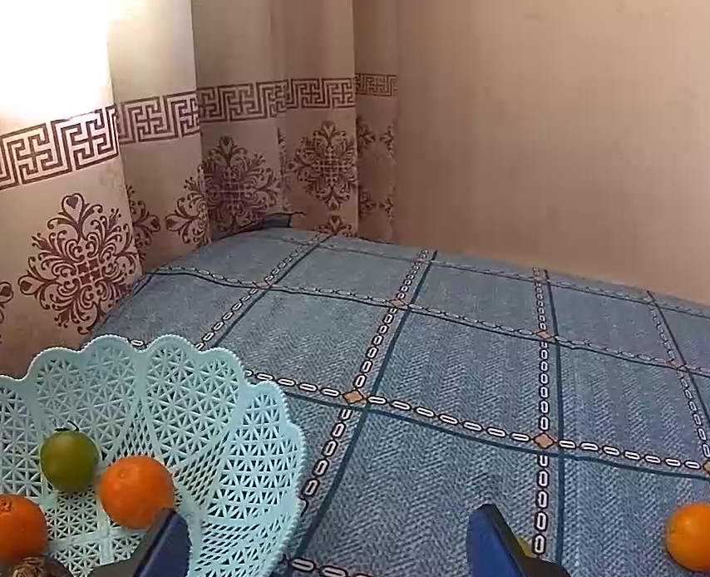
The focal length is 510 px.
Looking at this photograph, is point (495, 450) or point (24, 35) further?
point (24, 35)

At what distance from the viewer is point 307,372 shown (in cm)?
35.3

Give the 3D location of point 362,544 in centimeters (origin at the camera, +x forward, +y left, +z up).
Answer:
(22.8, -0.4, -12.4)

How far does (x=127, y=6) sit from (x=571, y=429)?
1.810ft

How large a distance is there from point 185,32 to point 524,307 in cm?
44.8

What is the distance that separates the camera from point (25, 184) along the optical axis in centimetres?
37.8

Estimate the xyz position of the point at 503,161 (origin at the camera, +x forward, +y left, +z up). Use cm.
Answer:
(109.3, -32.9, 29.1)

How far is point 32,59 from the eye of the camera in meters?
0.35

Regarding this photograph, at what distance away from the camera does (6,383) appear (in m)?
0.25

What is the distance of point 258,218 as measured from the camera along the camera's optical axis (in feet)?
2.27

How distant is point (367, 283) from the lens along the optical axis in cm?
47.6

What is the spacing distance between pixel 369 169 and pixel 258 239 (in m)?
0.61

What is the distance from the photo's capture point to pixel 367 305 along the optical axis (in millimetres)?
435

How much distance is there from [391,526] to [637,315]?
0.36 m

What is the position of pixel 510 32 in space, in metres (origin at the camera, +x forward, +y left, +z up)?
(0.976, -0.332, 0.565)

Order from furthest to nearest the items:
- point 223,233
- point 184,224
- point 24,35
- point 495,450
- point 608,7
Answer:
point 608,7
point 223,233
point 184,224
point 24,35
point 495,450

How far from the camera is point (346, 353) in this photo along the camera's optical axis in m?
0.37

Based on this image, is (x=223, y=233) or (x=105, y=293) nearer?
(x=105, y=293)

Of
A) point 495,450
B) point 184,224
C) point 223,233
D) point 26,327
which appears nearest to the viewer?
point 495,450

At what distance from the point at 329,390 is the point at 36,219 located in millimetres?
303

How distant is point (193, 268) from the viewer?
499 millimetres

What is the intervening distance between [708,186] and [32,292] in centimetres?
121.9
